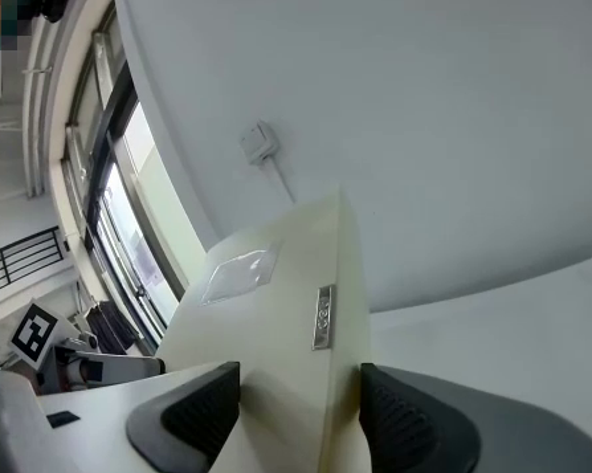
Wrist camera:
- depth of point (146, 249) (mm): 1495
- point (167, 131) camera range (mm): 621
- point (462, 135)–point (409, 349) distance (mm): 413
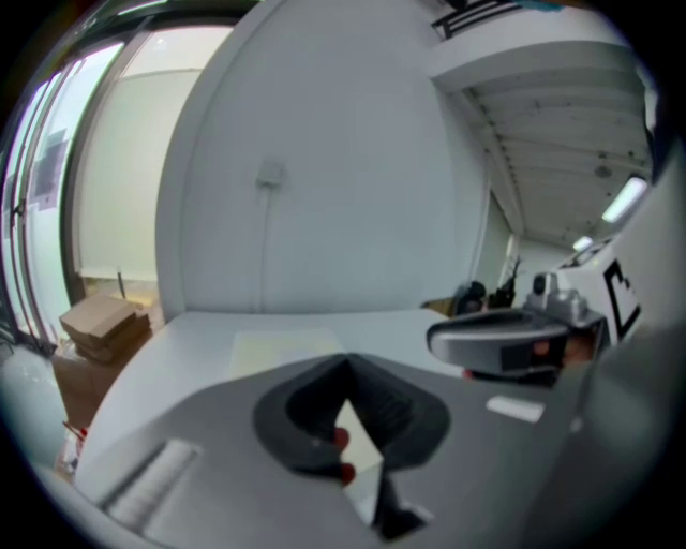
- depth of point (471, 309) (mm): 1347
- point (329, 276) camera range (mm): 681
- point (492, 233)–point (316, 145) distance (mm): 3177
